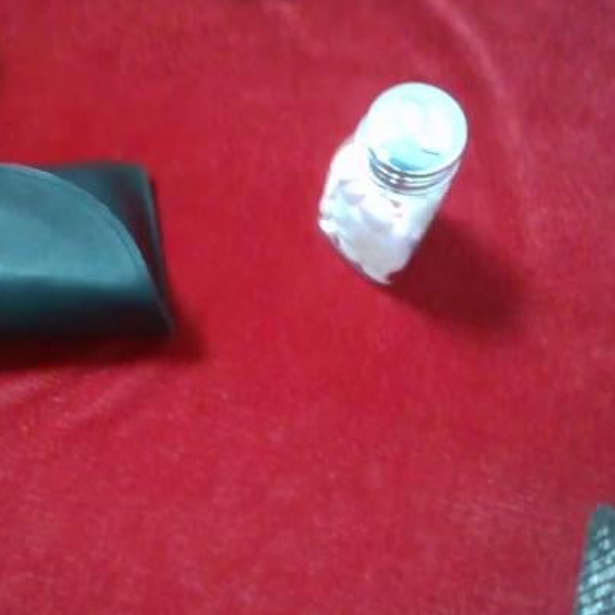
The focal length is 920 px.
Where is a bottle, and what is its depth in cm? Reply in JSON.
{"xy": [392, 173], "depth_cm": 28.8}
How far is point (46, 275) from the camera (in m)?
0.324
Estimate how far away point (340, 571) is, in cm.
33.3
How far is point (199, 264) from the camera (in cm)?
36.4
